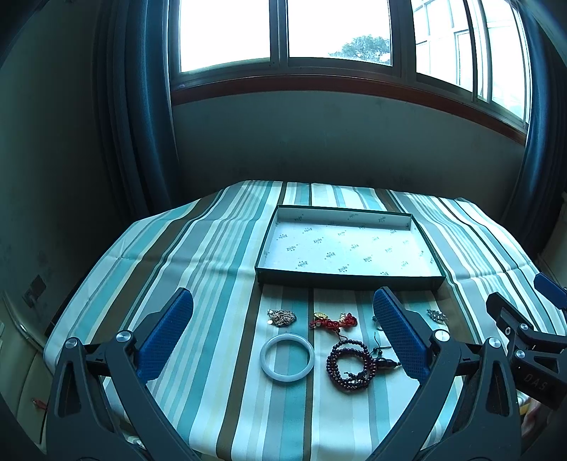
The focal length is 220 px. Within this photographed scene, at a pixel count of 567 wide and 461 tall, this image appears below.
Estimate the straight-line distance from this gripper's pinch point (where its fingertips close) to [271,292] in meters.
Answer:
0.218

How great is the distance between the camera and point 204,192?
103.8 centimetres

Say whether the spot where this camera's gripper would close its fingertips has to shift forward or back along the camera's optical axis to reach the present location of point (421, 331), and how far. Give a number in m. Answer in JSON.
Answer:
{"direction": "back", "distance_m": 0.061}

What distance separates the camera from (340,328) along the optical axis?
0.276m

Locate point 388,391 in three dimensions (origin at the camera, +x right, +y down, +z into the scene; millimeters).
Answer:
(129, 198, 188)

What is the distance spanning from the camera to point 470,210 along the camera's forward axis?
0.582m

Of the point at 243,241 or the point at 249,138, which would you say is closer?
the point at 243,241

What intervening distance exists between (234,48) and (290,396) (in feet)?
3.883

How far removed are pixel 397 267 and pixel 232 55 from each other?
1056mm

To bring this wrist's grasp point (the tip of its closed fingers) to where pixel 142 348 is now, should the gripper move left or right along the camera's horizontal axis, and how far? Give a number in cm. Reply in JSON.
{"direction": "left", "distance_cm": 5.4}

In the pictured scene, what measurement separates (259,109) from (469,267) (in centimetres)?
89.1

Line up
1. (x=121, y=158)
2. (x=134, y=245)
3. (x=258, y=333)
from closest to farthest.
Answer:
(x=258, y=333), (x=134, y=245), (x=121, y=158)

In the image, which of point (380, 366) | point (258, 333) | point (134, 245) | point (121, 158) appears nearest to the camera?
point (380, 366)

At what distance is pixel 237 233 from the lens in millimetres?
471

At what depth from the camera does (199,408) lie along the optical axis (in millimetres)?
178

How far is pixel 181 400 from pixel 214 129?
954 millimetres

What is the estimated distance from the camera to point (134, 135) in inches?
24.92

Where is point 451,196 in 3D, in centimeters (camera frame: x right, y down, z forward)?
(88.0, -17.2, 88.2)

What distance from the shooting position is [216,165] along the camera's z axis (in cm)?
95.4

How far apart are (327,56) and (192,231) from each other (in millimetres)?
934

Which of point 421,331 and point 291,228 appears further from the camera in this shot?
point 291,228

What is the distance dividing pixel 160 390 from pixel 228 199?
55.5cm

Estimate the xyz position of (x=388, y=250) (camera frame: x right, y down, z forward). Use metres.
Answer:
(0.216, 0.043, 0.408)

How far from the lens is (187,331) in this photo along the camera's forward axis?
272mm

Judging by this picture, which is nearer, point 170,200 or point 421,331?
point 421,331

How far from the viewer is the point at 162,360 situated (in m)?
0.071

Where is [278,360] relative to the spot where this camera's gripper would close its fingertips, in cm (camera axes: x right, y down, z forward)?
(-0.6, 13.1, 11.0)
